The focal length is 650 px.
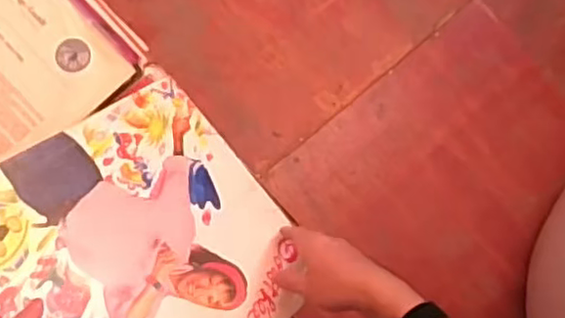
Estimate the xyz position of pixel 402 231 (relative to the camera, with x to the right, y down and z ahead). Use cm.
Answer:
(29.9, 18.2, 161.0)

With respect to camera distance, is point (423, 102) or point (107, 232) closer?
point (107, 232)

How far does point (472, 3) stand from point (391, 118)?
1.196 ft

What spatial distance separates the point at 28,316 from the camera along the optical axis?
61.0cm

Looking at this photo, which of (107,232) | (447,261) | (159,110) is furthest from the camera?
(447,261)

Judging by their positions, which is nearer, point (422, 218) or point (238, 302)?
point (238, 302)

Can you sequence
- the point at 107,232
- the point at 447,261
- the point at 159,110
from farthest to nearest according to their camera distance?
the point at 447,261 > the point at 159,110 > the point at 107,232

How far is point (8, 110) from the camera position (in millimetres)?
765

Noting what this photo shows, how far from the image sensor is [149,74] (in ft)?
2.639

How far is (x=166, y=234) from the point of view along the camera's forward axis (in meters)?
0.708

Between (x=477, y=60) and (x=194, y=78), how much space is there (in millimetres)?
723

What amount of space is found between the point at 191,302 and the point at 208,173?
158mm

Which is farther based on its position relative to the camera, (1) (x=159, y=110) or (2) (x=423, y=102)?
(2) (x=423, y=102)

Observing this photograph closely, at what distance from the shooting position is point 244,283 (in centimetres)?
71.8

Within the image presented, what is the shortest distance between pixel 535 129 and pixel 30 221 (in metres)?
1.344

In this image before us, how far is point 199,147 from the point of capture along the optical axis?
0.778m

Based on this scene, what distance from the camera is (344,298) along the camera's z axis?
1.987 ft

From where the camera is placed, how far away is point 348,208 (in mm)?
1620

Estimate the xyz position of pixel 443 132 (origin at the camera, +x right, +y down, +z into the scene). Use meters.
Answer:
(0.408, -0.064, 1.662)

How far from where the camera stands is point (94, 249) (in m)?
0.674

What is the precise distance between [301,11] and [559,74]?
2.234ft

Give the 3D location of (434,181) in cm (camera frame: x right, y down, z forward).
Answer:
(38.4, 5.9, 164.1)

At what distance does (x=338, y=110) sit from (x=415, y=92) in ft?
0.675
